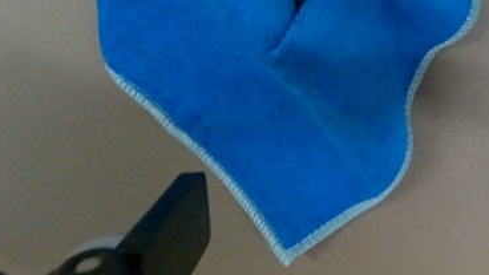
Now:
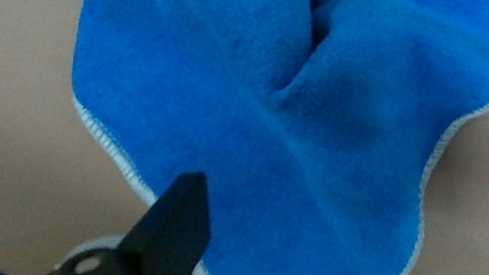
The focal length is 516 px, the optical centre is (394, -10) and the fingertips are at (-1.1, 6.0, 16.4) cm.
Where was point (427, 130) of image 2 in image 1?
[406, 61]
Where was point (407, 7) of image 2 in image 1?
out of view
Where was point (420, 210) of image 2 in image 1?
[407, 125]
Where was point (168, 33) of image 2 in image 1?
[175, 4]
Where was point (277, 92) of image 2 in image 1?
[270, 52]
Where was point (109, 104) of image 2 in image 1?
[137, 67]
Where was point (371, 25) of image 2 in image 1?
out of view
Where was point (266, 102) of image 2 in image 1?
[263, 60]
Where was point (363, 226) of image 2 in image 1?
[360, 144]
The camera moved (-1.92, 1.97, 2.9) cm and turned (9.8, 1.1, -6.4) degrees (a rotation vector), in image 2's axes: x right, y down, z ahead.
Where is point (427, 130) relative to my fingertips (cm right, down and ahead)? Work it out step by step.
In image 1: (406, 61)
Lens distortion: small
Without the rotation = (406, 61) rotated by (-9.8, -1.1, 6.4) degrees = (383, 154)
Parallax in x = 383 − 427 = -44 px
Pixels from centre = 383 − 394 = -11 px
Depth = (focal length × move right − pixels from centre × move ahead) / parallax = (516 × (-1.92) − (-11) × 2.9) / (-44) = (-990.72 − (-31.9)) / (-44) = -958.82 / (-44) = 21.8 cm
Right of the camera = (x − centre x) × depth / focal length = (427 − 394) × 21.8 / 516 = 1.4 cm
Down from the camera = (y − centre y) × depth / focal length = (130 − (-10)) × 21.8 / 516 = 5.9 cm
Offset = (right, down, depth) − fingertips = (1.4, 5.9, 21.8) − (-1.1, 6.0, 16.4) = (2.5, -0.1, 5.4) cm
If I closed now, would that point be between the fingertips? no
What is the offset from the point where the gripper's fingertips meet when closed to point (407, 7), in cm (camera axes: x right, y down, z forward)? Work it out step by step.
In image 1: out of view, so can't triangulate
Depth ≈ 21.8 cm
Right of the camera = (x − centre x) × depth / focal length = (407 − 394) × 21.8 / 516 = 0.5 cm
Down from the camera = (y − centre y) × depth / focal length = (7 − (-10)) × 21.8 / 516 = 0.7 cm
Offset = (right, down, depth) − fingertips = (0.5, 0.7, 21.8) − (-1.1, 6.0, 16.4) = (1.6, -5.3, 5.4) cm
If I closed now, would that point be between the fingertips? no
